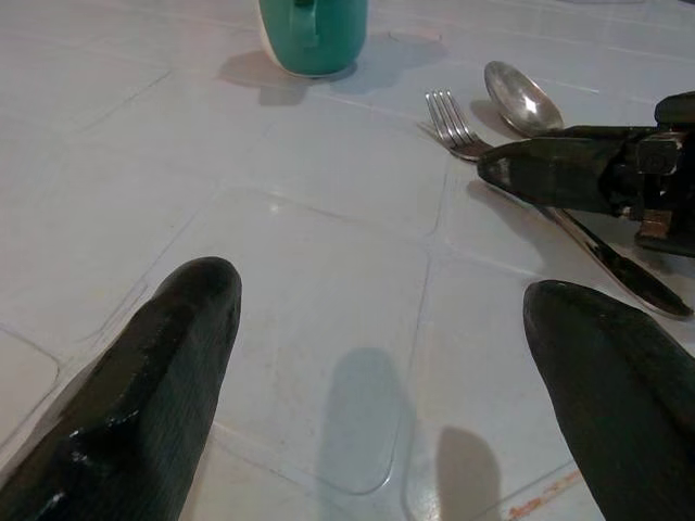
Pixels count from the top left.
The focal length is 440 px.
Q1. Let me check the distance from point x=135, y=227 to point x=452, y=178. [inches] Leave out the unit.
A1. 6

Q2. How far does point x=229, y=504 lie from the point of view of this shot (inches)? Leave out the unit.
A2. 4

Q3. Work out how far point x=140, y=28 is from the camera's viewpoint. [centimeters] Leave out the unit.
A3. 39

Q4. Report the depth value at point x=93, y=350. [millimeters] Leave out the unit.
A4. 145

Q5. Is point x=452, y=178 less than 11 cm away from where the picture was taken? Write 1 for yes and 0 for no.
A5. 0

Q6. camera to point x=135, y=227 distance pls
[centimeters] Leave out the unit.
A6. 19

